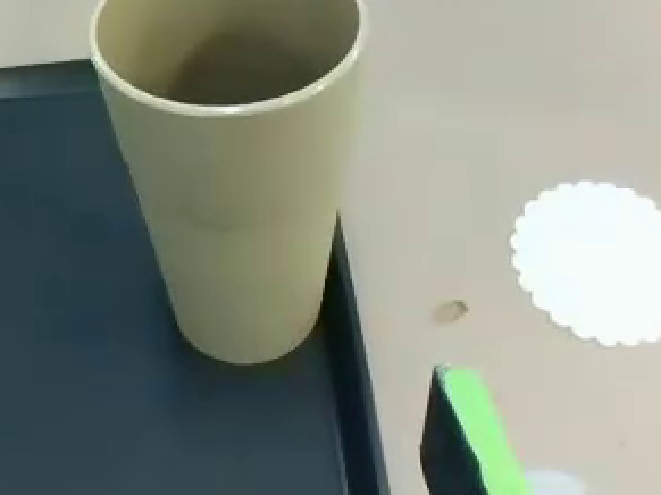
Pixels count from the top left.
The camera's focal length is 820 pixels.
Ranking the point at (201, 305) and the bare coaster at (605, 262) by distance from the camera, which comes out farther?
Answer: the bare coaster at (605, 262)
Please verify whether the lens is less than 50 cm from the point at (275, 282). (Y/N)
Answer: Y
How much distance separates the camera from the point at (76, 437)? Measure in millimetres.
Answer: ~323 mm
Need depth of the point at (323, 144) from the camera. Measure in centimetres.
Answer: ~23.9 cm
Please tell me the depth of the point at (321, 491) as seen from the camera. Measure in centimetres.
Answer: ~31.4 cm
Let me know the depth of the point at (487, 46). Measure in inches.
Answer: ~19.0 in
